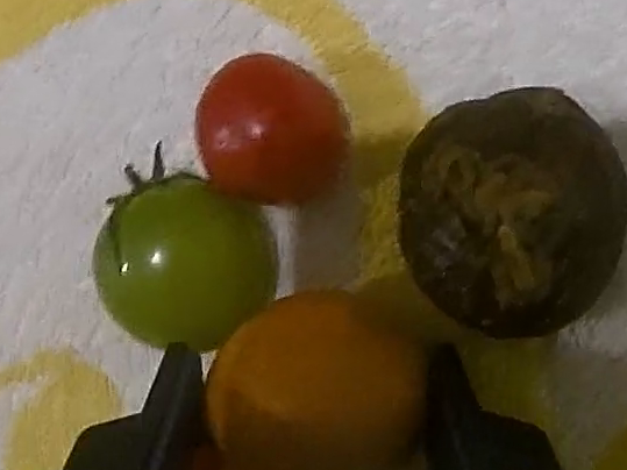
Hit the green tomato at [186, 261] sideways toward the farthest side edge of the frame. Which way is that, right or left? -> Right.
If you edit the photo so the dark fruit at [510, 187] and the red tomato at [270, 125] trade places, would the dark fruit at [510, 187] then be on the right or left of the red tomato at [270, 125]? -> Left.
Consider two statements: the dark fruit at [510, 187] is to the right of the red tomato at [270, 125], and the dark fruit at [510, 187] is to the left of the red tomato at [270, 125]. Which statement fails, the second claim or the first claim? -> The second claim.
